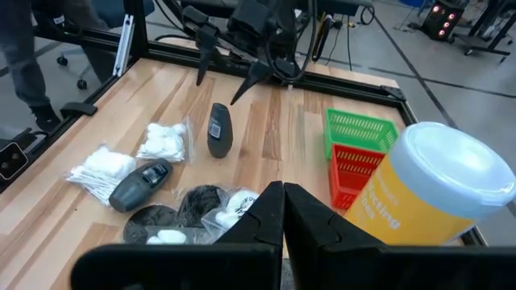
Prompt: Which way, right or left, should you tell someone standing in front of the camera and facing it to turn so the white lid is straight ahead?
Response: Left.

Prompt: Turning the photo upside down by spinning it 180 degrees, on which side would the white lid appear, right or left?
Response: Left.

